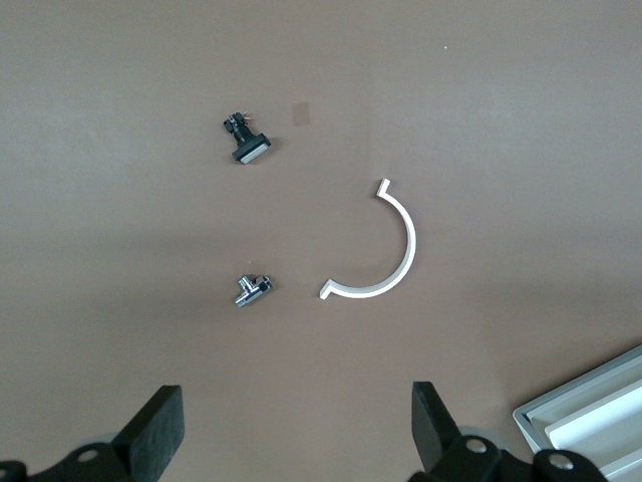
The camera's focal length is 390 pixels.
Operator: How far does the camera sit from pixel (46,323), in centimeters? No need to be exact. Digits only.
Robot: 60
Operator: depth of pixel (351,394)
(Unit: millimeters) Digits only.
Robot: 618
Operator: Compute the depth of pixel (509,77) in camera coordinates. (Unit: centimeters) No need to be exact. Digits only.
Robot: 53
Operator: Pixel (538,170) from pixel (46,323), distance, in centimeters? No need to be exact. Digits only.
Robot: 78
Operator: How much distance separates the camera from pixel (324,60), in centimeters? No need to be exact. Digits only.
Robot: 53
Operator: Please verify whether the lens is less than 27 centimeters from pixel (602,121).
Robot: no
